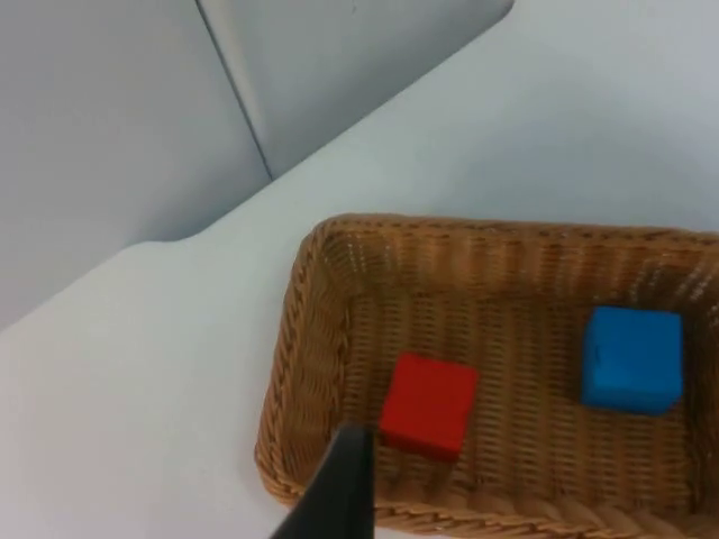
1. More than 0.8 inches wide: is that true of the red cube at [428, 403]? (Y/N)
Y
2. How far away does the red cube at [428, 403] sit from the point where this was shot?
16.0 inches
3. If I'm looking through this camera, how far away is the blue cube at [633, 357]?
16.0 inches
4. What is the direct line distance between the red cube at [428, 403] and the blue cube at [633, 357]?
4.8 inches
